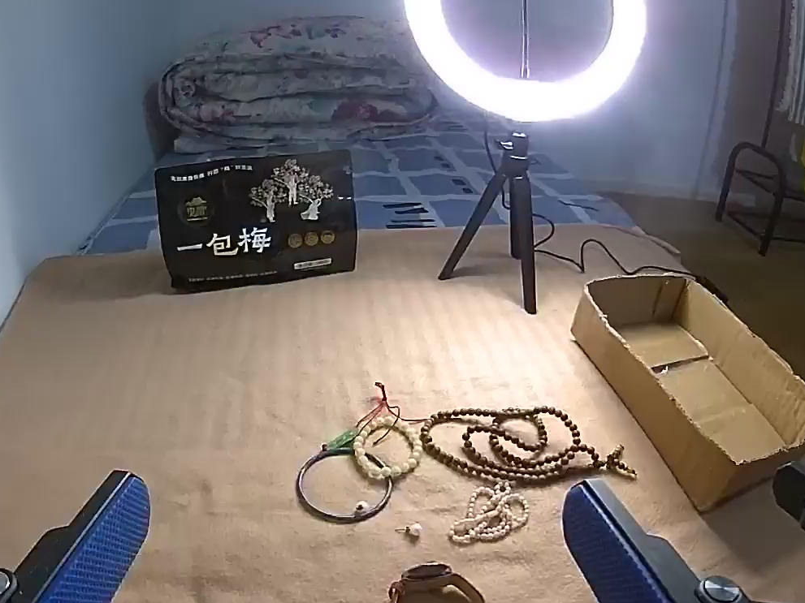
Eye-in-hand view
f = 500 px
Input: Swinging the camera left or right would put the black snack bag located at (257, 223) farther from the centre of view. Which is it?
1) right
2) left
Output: 1
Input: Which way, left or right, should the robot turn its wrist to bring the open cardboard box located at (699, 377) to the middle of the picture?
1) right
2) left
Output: 1
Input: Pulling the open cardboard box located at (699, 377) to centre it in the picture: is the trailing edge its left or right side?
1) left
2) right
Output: 2
